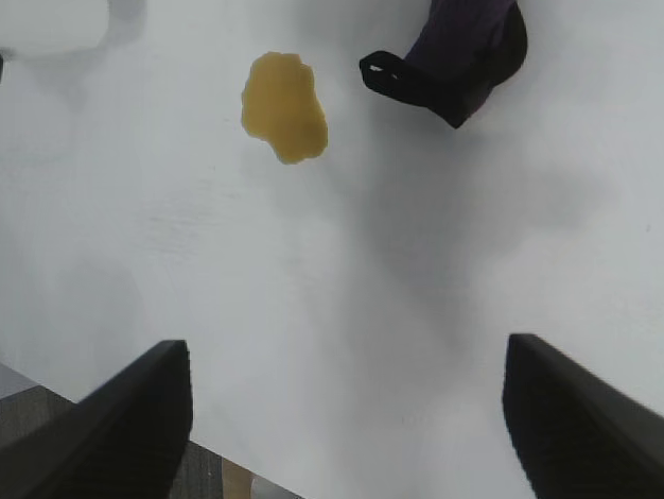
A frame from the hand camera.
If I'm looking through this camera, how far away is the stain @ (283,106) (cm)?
33.7

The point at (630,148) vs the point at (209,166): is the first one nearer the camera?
Yes.

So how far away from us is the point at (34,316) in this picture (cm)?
53.5

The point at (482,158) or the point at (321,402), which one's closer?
point at (482,158)

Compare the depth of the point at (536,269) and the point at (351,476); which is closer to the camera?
point at (536,269)

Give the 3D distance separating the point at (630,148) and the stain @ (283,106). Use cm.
19.3

